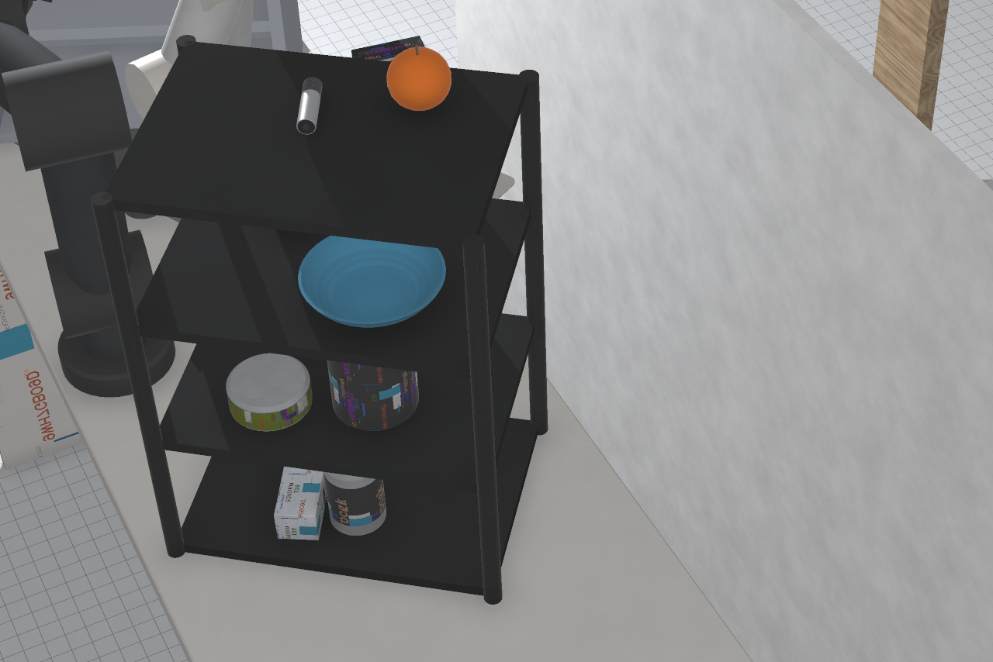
Find the depth of the can at (269, 391). Use m. A rough figure will do. Format: JSON
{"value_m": 2.1}
How far is the bowl at (370, 280) located from the battery at (309, 105) in m? A rough figure will do. Format: JSON
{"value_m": 0.2}
how far apart the can at (269, 391) and point (516, 79)
Use m. A rough figure will do. Format: JSON
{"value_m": 0.4}
Give me the depth of the battery at (309, 105). Use m. A rough figure will do. Format: JSON
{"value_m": 2.0}
In terms of distance to the camera, which is greater: point (253, 39) or point (505, 242)? Format: JSON
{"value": "point (253, 39)"}
So how far away from us is point (516, 79) in this picture in m? A rough figure will do. Format: JSON
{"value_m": 2.0}
